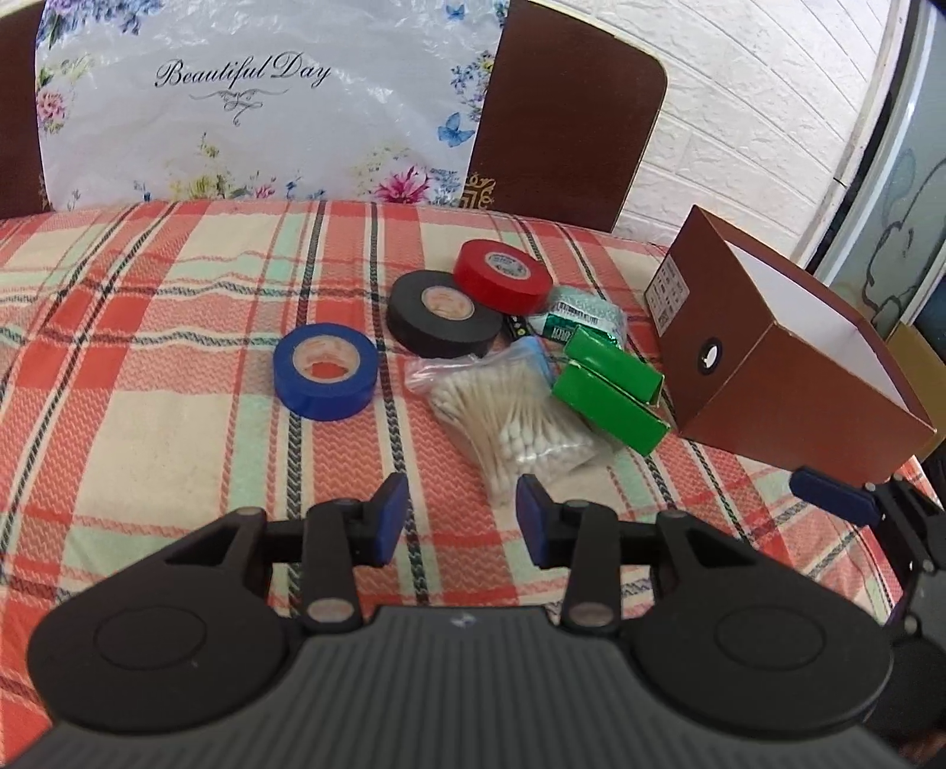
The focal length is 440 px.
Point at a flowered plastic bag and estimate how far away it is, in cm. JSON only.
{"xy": [249, 100], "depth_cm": 30.9}
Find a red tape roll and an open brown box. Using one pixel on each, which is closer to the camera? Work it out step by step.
Red tape roll: at (502, 274), depth: about 29.6 cm
Open brown box: at (728, 378), depth: about 23.4 cm
Compare the depths: 23.4 < 29.6
Answer: open brown box
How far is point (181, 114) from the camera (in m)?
0.293
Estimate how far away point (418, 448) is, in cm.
21.6
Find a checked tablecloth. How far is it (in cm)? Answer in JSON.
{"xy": [148, 414], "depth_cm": 18.3}
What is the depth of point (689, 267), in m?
0.314
